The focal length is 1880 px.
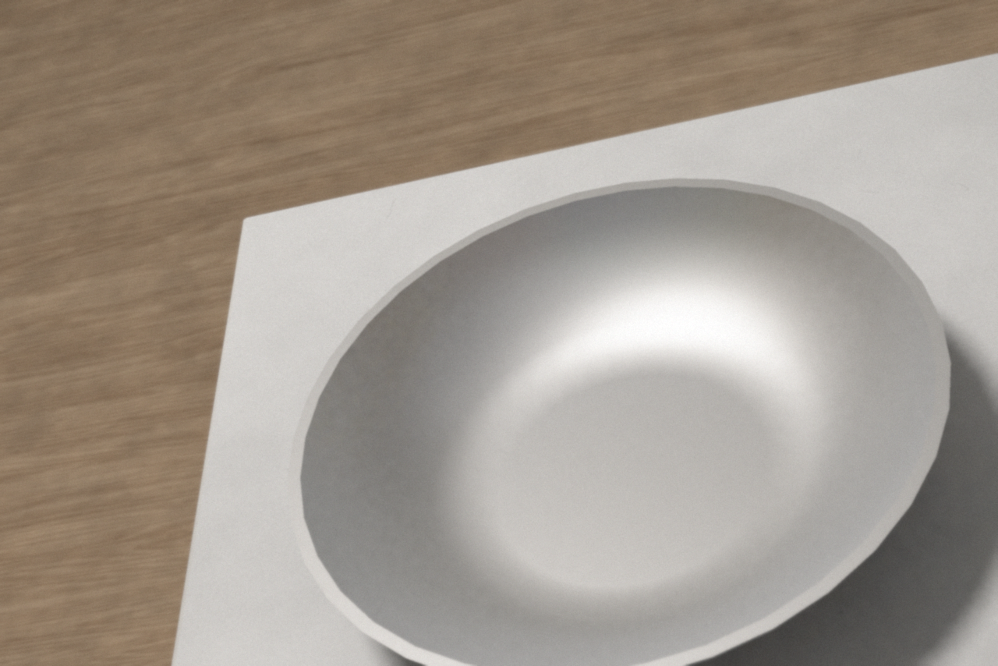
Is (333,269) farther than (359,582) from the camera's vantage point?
Yes

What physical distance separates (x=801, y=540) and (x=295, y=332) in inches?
6.36

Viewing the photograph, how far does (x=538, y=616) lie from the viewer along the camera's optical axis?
398 millimetres

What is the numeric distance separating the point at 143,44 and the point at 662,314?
2.06 metres

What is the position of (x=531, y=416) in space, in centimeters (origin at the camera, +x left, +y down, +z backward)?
(-0.8, 2.0, -44.2)

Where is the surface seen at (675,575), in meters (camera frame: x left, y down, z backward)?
(-0.037, 0.051, -0.397)

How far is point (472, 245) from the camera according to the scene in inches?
17.92

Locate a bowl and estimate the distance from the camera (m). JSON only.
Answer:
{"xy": [620, 429], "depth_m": 0.431}

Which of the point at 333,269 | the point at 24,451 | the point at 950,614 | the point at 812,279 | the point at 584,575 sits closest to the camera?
the point at 950,614

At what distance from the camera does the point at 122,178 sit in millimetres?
2211

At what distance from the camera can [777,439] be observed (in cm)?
41.6

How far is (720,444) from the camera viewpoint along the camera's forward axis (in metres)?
0.42

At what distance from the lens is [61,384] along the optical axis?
77.61 inches

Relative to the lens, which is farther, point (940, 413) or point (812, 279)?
point (812, 279)

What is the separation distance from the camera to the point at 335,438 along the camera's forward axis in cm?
42.9

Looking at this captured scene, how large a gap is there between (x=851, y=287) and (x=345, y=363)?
0.385 ft

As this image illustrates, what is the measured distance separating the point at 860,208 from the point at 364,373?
13.1 centimetres

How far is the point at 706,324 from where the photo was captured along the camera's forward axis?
17.49 inches
